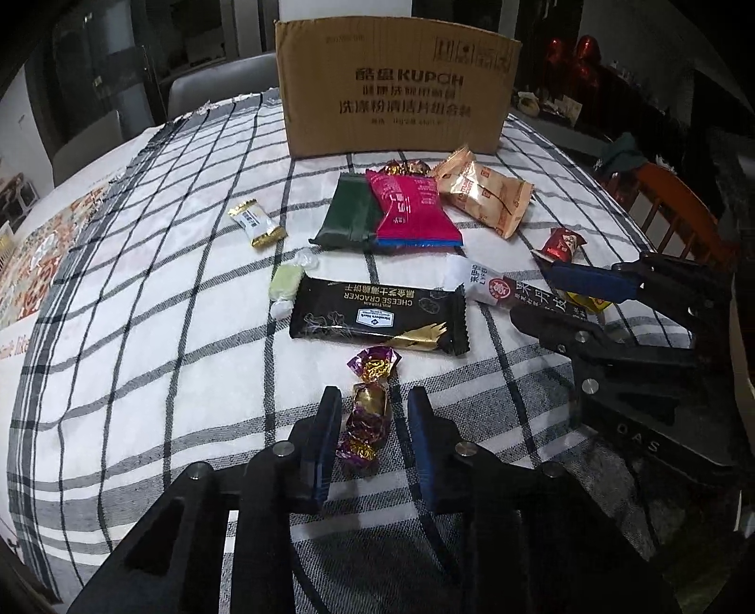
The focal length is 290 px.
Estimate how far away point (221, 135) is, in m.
0.324
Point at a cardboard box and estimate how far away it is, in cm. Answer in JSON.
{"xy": [397, 84], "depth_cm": 19.9}
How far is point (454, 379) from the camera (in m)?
0.141
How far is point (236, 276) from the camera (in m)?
0.173
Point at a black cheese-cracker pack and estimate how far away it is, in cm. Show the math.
Position in the image: (377, 316)
Opposite edges: (294, 309), (465, 321)
Span in pixels = √((465 - 294)² + (321 - 309)²) = 171 px
True span ≈ 9.0 cm
Distance = focal length · true span / span in pixels = 290 · 9.0 / 171 = 15.3 cm
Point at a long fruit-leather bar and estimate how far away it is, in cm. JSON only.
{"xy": [481, 283], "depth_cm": 15.6}
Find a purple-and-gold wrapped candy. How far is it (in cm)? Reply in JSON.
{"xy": [366, 416], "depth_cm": 11.3}
